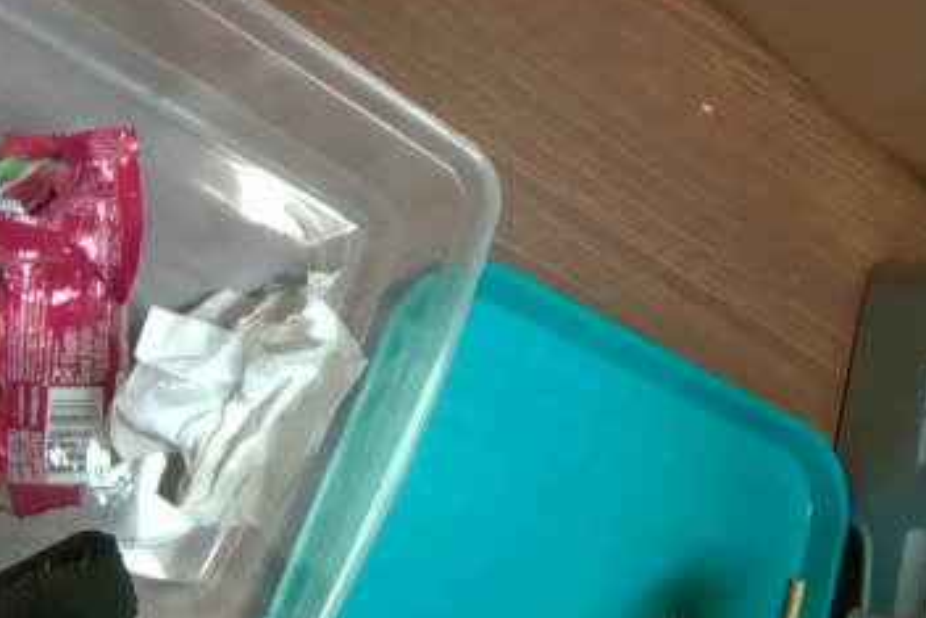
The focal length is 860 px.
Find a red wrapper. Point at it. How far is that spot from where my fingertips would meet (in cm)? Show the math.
Where the fingertips would meet: at (530, 578), depth ≈ 9.5 cm
Red wrapper: at (24, 356), depth ≈ 28.5 cm
Forward = object depth - fingertip depth = 28.5 - 9.5 = 19.0 cm
Right of the fingertips ≈ -17.2 cm
Down from the fingertips ≈ -0.7 cm
Total distance = √(forward² + right² + down²) = √(19.0² + (-17.2)² + (-0.7)²) = 25.6 cm
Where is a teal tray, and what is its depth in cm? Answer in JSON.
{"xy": [622, 495], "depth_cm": 43.0}
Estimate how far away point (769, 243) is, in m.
0.509
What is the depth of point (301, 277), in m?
0.362
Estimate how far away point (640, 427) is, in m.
0.440
